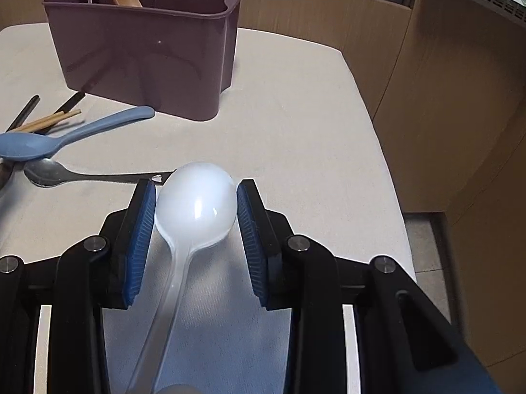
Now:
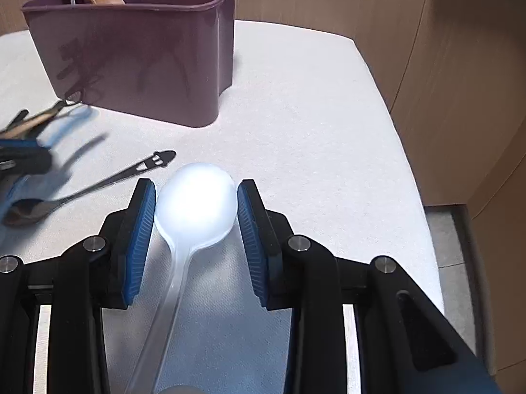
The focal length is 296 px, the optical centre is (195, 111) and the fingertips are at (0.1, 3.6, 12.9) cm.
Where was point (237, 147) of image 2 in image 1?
[235, 144]
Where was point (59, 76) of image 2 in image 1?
[69, 67]
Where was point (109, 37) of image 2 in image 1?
[124, 36]
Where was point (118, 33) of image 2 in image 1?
[134, 33]
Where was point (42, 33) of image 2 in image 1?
[59, 28]
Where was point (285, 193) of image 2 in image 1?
[279, 192]
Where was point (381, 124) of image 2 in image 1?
[365, 132]
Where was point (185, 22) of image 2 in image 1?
[197, 28]
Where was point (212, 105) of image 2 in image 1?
[215, 104]
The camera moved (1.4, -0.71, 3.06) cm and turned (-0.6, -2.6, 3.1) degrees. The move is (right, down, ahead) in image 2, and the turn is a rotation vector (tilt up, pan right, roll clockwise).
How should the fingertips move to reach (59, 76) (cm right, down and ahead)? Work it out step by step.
Same point in image 1: (69, 67)
Lens distortion: too large to triangulate
Depth ≈ 26.3 cm
Right of the camera ≈ -13.1 cm
Down from the camera ≈ -3.4 cm
From the fingertips = (right, down, depth) - fingertips = (-13.1, -3.4, 26.3) - (0.1, 3.6, 12.9) = (-13.2, -7.0, 13.4) cm
Between the fingers? no
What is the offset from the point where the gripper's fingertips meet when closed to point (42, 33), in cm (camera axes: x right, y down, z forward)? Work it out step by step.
Same point in image 1: (59, 28)
Lens distortion: too large to triangulate
Depth ≈ 23.3 cm
Right of the camera ≈ -13.7 cm
Down from the camera ≈ -6.9 cm
From the fingertips = (right, down, depth) - fingertips = (-13.7, -6.9, 23.3) - (0.1, 3.6, 12.9) = (-13.8, -10.5, 10.4) cm
Between the fingers? no
